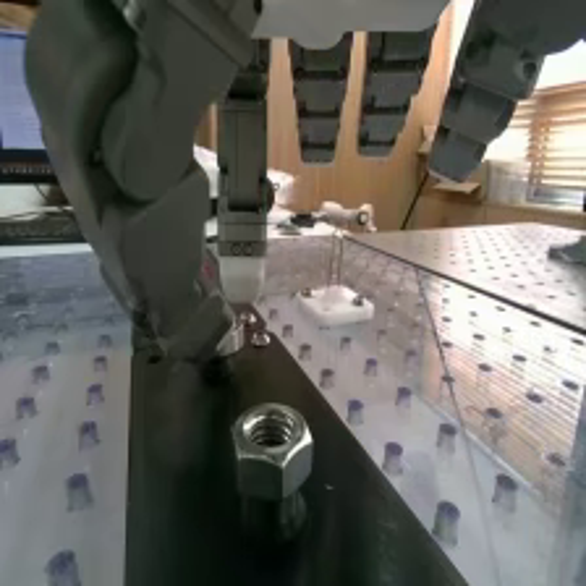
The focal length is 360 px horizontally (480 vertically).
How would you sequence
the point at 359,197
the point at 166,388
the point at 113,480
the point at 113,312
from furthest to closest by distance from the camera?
1. the point at 359,197
2. the point at 113,312
3. the point at 166,388
4. the point at 113,480

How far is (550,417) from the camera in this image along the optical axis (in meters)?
0.140

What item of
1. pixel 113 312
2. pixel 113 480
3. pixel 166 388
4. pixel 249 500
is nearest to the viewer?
pixel 249 500

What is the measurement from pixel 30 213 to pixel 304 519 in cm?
117.1

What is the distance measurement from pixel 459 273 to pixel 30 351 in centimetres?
32.2

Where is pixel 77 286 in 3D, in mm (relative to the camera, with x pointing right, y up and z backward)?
(-168, 3, -272)

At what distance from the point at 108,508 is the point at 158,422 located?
0.077ft

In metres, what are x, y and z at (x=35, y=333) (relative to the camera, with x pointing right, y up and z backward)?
(-0.147, -0.018, -0.200)

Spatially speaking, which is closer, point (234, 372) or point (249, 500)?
point (249, 500)

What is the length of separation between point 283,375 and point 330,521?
6.4 cm

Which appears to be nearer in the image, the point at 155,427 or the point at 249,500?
the point at 249,500

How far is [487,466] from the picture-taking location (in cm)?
11.6

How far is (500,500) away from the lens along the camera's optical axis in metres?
0.105

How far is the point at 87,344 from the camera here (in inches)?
7.46

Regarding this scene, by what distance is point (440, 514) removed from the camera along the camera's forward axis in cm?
10.1

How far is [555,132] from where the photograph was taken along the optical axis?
2.471m

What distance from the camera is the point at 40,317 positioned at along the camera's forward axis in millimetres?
219

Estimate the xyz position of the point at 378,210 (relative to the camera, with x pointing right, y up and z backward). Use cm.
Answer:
(69.4, 52.3, -306.6)

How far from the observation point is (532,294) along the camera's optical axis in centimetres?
27.8

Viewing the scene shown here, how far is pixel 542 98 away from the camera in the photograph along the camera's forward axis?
2548 millimetres

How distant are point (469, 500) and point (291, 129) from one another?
2.642 meters

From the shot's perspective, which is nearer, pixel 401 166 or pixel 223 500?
pixel 223 500

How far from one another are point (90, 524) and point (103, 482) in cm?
1.3
